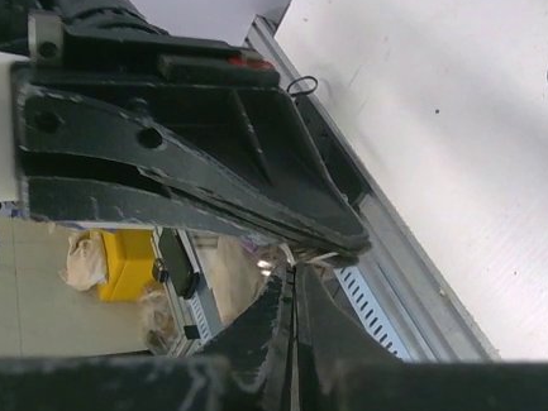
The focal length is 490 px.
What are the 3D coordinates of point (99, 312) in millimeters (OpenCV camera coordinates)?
(-983, 608, 2824)

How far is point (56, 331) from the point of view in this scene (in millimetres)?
2622

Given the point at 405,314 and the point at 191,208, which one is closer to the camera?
the point at 191,208

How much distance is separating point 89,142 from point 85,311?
2.859 metres

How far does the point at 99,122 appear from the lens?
16.6cm

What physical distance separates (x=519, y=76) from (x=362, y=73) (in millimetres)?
210

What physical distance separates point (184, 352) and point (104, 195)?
0.819m

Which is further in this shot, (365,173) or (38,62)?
(365,173)

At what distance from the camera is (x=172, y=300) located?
1.053m

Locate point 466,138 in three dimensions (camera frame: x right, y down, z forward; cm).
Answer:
(18.9, -6.6, 47.4)

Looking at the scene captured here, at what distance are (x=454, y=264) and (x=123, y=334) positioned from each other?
2618mm

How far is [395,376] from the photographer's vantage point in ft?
0.108

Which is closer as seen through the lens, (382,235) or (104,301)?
(382,235)

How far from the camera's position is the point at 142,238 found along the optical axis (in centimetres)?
277.7

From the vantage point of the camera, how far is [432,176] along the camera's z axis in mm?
507

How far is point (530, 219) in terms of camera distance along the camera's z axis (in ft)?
1.362

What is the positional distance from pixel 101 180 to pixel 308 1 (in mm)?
608

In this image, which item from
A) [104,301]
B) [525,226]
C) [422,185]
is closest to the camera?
[525,226]

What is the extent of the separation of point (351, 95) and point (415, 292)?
10.18 inches

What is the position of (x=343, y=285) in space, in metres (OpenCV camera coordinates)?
(0.088, 0.100, 0.613)

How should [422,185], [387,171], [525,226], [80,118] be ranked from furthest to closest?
1. [387,171]
2. [422,185]
3. [525,226]
4. [80,118]

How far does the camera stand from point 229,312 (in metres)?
1.154

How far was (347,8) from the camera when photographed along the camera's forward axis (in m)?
0.636
